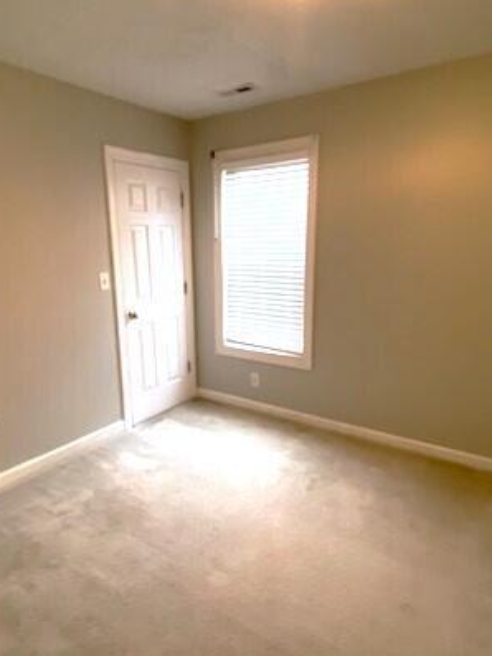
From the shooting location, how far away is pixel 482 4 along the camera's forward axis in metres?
1.98

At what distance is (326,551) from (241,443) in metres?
1.15

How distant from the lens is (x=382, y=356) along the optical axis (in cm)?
309

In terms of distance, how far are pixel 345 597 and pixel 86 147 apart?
2.92 metres

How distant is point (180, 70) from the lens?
2.53 m

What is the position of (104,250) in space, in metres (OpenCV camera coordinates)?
(-1.01, -0.55, 3.03)

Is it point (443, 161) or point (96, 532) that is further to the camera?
point (443, 161)

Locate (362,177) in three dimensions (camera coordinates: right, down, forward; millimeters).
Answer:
(757, -995, 2963)

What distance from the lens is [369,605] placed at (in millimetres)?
1808

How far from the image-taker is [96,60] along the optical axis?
2349mm

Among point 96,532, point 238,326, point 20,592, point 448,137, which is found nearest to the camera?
point 20,592

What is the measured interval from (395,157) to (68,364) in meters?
2.52

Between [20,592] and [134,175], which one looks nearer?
[20,592]

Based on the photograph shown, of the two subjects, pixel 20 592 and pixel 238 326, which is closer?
pixel 20 592

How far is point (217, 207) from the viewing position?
3581 millimetres

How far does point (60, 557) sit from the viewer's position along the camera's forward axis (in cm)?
200

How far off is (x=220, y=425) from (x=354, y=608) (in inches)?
72.2

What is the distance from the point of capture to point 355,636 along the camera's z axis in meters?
1.67

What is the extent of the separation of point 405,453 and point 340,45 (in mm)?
2510

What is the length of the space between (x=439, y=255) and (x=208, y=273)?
180 cm

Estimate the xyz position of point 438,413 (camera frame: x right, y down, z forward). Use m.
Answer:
(1.25, 0.56, 2.96)

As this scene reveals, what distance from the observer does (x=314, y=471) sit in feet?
9.17

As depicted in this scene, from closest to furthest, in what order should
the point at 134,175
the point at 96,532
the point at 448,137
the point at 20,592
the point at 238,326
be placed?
the point at 20,592
the point at 96,532
the point at 448,137
the point at 134,175
the point at 238,326
